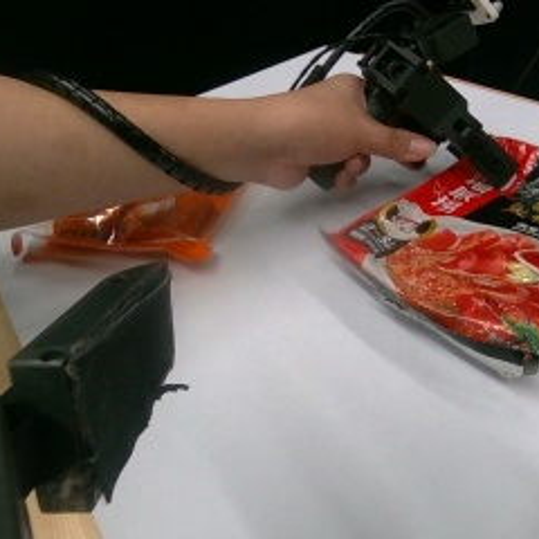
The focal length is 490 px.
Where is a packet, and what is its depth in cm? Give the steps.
Position in the image: (162, 225)
Edge pixels: (13, 234), (215, 225)
Apparent span = sqrt((215 - 13)^2 + (234 - 225)^2) = 202 px
True span ≈ 16.3 cm
Depth = focal length * true span / apparent span = 490 * 16.3 / 202 = 39.5 cm
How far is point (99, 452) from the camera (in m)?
0.07
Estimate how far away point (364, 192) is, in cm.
40.7
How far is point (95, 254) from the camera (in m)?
0.38
